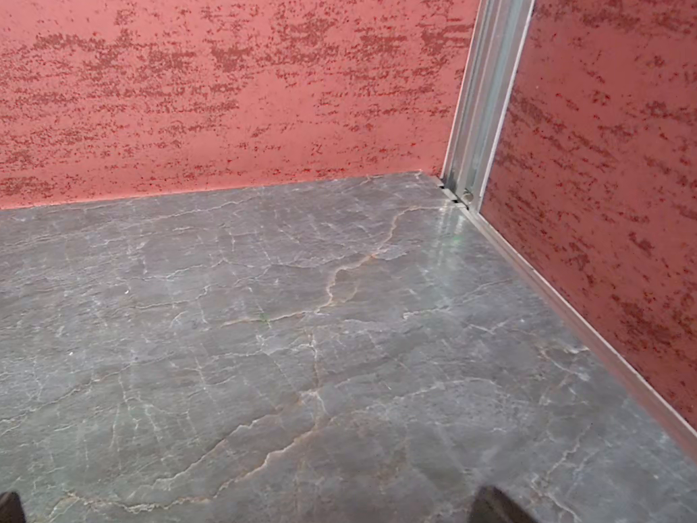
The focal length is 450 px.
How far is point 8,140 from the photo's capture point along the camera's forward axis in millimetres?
370

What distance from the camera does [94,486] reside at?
19.8cm

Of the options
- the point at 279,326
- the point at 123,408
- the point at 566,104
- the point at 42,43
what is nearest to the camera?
the point at 123,408

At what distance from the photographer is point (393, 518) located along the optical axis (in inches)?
8.41

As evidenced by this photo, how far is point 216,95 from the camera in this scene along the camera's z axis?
414 mm

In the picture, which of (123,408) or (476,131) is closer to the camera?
(123,408)

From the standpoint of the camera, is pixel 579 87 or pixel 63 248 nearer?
pixel 63 248

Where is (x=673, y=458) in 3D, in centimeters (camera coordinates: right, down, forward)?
(14.8, 8.8, 25.9)

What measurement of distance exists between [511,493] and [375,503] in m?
0.062

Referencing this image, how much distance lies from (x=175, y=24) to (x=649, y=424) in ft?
1.355

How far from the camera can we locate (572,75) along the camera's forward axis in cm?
40.8

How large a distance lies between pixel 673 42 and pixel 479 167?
19.7cm

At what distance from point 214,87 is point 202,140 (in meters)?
0.051

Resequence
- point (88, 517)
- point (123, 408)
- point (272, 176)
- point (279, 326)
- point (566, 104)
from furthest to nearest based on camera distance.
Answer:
point (272, 176) → point (566, 104) → point (279, 326) → point (123, 408) → point (88, 517)

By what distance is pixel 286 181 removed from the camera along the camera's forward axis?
48.9cm

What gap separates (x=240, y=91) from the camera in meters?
0.420

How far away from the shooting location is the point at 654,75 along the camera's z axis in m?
0.347

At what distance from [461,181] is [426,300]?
0.744 ft

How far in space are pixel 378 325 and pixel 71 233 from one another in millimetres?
273

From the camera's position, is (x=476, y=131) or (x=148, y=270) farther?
(x=476, y=131)

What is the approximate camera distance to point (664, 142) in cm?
34.5

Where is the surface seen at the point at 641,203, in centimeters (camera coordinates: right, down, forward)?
(19.1, -3.7, 36.4)

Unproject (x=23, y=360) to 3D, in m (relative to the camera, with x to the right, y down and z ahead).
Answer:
(-0.203, 0.059, 0.248)
